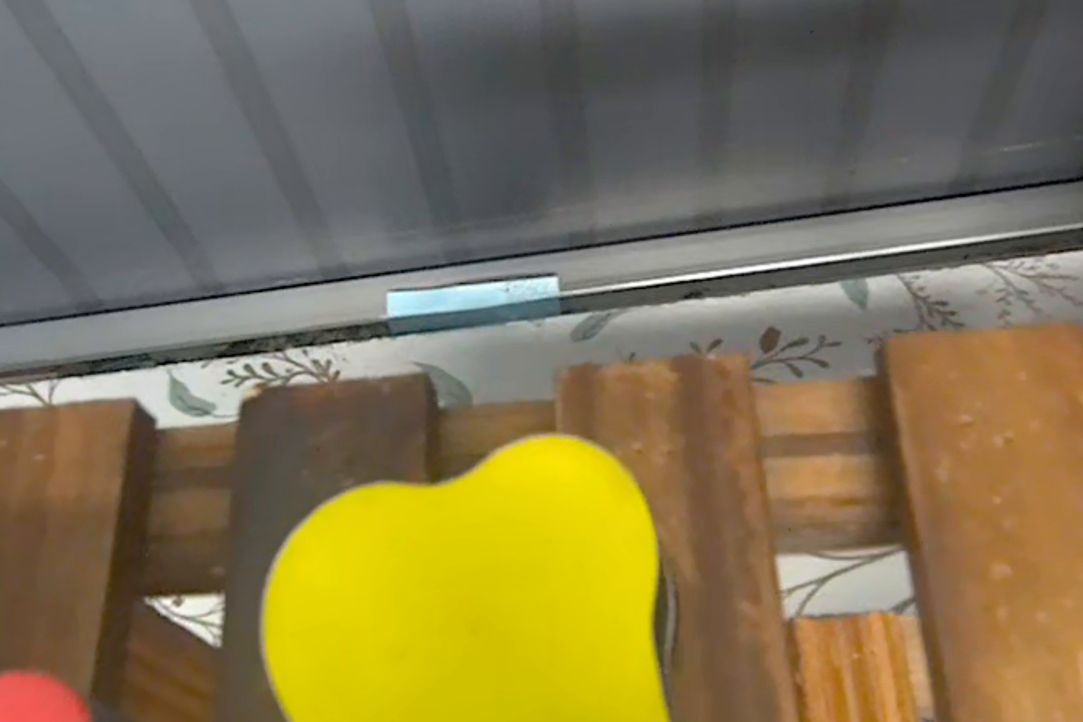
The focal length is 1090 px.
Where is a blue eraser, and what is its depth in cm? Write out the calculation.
Location: (509, 299)
Edge pixels: (386, 313), (559, 294)
Size in the image = sqrt((559 - 386)^2 + (313 - 294)^2) = 174 px
Real size ≈ 7.4 cm
Distance from the camera = focal length * real size / size in the image = 1090 * 7.4 / 174 = 46.4 cm
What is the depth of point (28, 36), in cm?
36.7
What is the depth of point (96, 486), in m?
0.140
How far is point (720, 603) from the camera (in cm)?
12.6
